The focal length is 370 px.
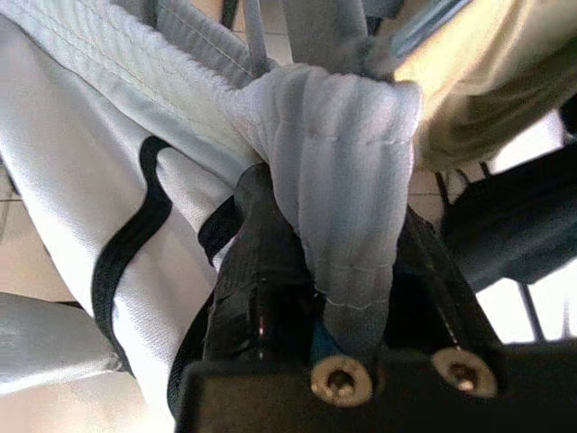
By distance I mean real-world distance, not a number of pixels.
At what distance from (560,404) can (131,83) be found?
0.131 meters

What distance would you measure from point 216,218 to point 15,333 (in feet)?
1.038

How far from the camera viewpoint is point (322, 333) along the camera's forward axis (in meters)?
0.060

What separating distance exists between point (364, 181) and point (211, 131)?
57 mm

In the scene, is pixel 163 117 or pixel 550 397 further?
pixel 163 117

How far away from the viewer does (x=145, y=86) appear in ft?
0.365

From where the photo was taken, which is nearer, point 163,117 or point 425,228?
point 425,228

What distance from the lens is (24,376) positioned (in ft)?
1.028

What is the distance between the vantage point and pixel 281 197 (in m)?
0.063

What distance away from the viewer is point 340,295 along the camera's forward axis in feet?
0.195

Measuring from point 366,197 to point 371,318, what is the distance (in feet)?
0.068

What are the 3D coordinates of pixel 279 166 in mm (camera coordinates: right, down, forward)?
(-2, -8, 62)

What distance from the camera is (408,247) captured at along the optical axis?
2.39 inches

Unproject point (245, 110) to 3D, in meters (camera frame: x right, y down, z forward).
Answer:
(-0.010, -0.021, 0.076)

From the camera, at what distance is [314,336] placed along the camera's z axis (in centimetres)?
5.9

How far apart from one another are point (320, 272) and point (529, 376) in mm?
37

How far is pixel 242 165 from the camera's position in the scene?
0.093 m

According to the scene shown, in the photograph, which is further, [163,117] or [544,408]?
[163,117]

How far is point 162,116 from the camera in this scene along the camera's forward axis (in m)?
0.113

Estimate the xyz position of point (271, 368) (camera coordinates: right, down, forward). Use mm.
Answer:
(-3, 27, 62)
